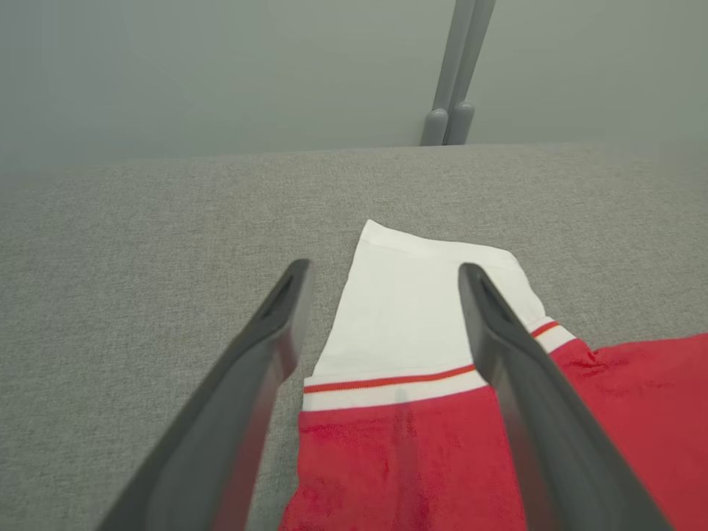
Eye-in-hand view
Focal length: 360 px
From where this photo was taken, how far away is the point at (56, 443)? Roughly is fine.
7 in
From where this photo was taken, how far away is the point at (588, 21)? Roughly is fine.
21 in
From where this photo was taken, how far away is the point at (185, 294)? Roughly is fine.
9 in
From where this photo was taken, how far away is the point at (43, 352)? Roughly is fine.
8 in
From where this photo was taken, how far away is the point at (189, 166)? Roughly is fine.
12 in
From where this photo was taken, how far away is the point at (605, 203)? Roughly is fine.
12 in
